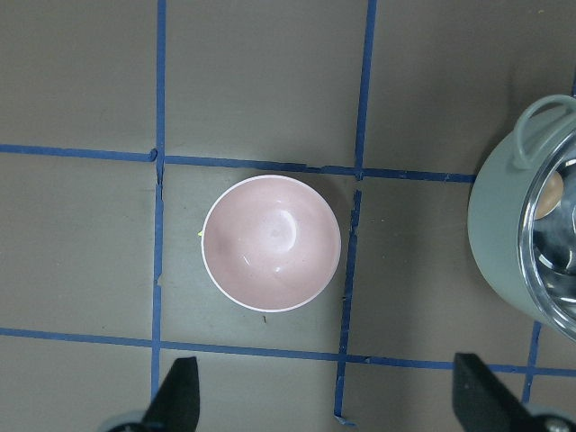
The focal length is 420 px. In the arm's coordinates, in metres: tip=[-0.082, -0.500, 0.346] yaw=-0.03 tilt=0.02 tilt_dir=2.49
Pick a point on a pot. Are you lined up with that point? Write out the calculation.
Pot: pixel (525, 254)
Where the gripper would land: (308, 238)
Offset right in the image ≈ 0.191 m
Offset up in the image ≈ 0.000 m
Image right, in the arm's axes = (cos(yaw), sin(yaw)) = (cos(-0.03), sin(-0.03)) = (1.000, -0.030)
Image up, in the arm's axes = (-sin(yaw), cos(yaw)) = (0.030, 1.000)
Move = offset right · image right + offset up · image up = 0.191 · (1.000, -0.030) + 0.000 · (0.030, 1.000) = (0.191, -0.006) m
New position = tip + move = (-0.082, -0.500) + (0.191, -0.006) = (0.109, -0.506) m
Distance to move = √(0.191² + (-0.006)²) = 0.191 m
Lined up (within 0.02 m)? 0.191 ≥ 0.02, so no
